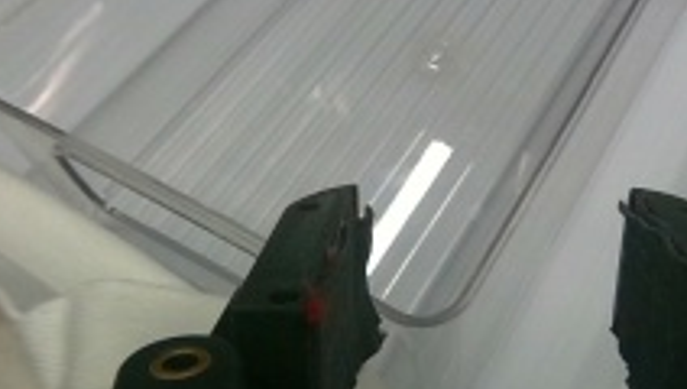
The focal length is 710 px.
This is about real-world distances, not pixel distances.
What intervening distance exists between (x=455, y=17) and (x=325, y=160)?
0.087m

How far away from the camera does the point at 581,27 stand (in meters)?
0.281

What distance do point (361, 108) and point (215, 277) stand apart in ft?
0.276

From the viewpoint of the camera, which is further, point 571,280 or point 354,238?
point 571,280

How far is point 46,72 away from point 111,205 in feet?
0.263

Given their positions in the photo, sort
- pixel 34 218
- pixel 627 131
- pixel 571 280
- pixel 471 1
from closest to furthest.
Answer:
pixel 34 218, pixel 571 280, pixel 627 131, pixel 471 1

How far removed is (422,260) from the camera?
234 mm

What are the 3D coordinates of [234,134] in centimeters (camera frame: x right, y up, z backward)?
(-4.0, 2.3, -27.6)

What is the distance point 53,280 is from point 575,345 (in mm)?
146

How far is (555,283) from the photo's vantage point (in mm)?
222

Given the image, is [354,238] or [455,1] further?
[455,1]

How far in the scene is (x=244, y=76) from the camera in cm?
29.2

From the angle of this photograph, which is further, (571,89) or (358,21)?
(358,21)

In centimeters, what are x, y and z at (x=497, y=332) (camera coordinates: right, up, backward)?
(4.9, -4.3, -21.6)

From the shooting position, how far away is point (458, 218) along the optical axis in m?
0.241

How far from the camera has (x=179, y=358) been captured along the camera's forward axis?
0.076 meters

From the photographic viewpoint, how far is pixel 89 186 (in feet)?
0.870

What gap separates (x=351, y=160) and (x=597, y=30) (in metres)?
0.115

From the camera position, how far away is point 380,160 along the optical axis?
25.9cm

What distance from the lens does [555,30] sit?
0.925 feet

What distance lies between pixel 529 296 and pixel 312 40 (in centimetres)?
14.3

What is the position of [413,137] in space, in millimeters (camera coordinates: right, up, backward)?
(27, 21, -263)

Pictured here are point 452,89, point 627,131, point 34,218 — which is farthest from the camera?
point 452,89
